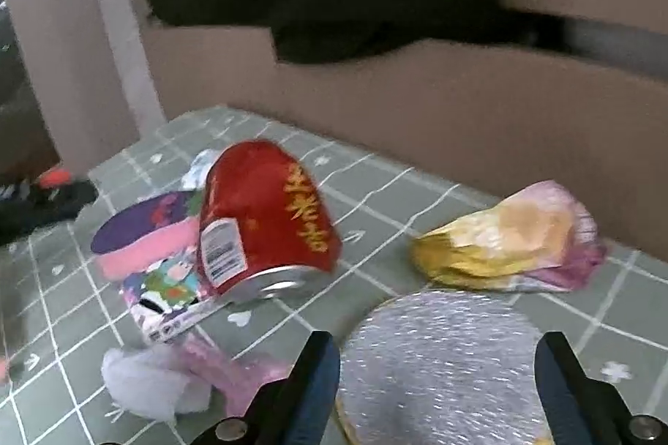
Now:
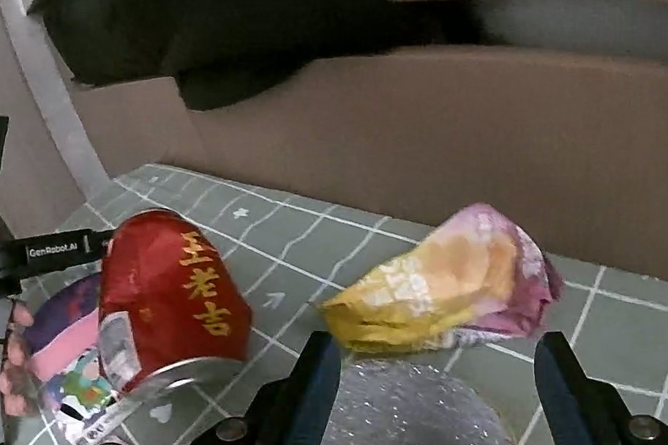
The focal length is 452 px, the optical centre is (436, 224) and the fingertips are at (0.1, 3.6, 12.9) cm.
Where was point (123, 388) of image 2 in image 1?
[220, 285]
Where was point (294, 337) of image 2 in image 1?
[375, 268]
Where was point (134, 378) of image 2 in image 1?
[237, 275]
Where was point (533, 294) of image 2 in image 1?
[585, 256]
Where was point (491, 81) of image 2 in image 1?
[569, 83]
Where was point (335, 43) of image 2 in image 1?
[445, 29]
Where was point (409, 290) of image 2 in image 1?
[485, 239]
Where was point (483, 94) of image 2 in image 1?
[563, 93]
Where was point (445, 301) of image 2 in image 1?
[513, 252]
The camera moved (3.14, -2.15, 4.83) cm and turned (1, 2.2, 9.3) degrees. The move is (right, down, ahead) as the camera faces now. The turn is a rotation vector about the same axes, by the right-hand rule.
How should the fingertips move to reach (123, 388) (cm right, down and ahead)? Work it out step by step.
Match in image 1: (220, 285)
Lens distortion: too large to triangulate
Depth by eye ≈ 15.7 cm
Right of the camera ≈ -14.1 cm
Down from the camera ≈ 7.3 cm
From the fingertips = (right, down, depth) - fingertips = (-14.1, 7.3, 15.7) - (0.1, 3.6, 12.9) = (-14.2, 3.7, 2.8) cm
Is that point where the fingertips would close? no
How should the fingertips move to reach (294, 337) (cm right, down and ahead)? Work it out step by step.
Match in image 1: (375, 268)
Lens distortion: too large to triangulate
Depth by eye ≈ 22.9 cm
Right of the camera ≈ -7.6 cm
Down from the camera ≈ 6.1 cm
From the fingertips = (right, down, depth) - fingertips = (-7.6, 6.1, 22.9) - (0.1, 3.6, 12.9) = (-7.7, 2.5, 10.0) cm
Is that point where the fingertips would close? no
